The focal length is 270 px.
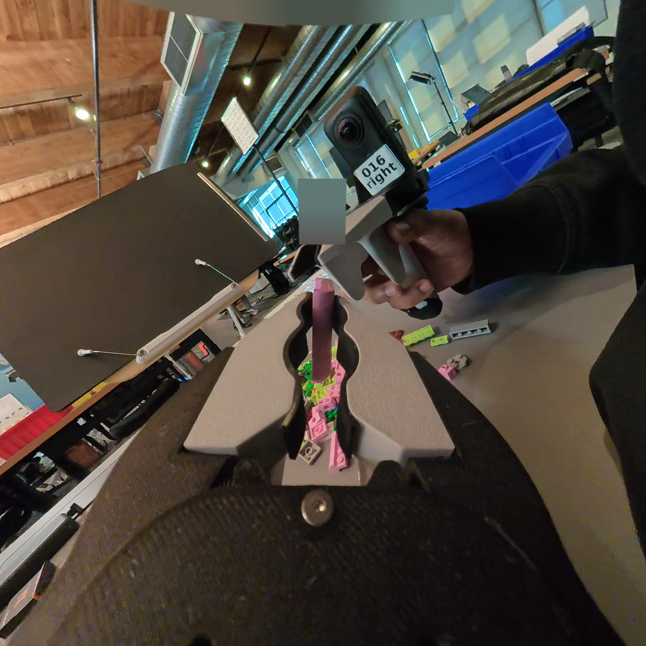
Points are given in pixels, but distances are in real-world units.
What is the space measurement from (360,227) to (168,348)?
16.86 inches

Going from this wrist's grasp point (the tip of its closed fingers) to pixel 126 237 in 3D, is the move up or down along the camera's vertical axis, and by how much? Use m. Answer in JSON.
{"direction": "up", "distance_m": 0.144}

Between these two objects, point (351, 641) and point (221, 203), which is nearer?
point (351, 641)

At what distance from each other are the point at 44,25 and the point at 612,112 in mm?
4250

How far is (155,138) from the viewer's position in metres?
4.269

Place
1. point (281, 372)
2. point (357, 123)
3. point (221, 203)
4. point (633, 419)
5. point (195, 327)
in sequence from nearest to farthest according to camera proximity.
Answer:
point (281, 372) < point (633, 419) < point (357, 123) < point (195, 327) < point (221, 203)

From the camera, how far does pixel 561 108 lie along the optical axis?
1.260 m

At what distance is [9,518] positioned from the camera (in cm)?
142.7

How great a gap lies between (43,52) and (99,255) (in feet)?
12.341

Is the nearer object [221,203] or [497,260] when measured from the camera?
[497,260]

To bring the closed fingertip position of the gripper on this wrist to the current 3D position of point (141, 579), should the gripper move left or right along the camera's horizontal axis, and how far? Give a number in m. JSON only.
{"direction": "left", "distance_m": 0.028}

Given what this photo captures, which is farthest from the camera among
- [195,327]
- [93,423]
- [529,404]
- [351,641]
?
[93,423]

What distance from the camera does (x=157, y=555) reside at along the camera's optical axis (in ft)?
0.145

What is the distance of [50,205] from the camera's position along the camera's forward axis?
4.217m

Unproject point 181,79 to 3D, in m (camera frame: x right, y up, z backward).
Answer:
(-1.410, 2.427, -2.702)

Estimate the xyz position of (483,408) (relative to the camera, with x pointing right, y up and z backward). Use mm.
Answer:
(108, -58, -182)

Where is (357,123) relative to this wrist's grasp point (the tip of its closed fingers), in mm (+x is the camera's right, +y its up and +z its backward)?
(29, 154, -76)

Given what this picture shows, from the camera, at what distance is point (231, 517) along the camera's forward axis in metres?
0.049

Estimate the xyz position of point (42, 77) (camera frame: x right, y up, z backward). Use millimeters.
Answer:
(-2554, 2241, -2471)

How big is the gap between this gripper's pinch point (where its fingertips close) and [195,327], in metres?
0.404

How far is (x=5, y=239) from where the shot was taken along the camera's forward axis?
4.030m

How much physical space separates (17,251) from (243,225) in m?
0.373

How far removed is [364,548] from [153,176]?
70.4 cm

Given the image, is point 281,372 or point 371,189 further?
point 371,189

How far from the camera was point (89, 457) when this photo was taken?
3189mm

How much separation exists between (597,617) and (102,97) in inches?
201.21

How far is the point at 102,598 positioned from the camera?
0.131 ft
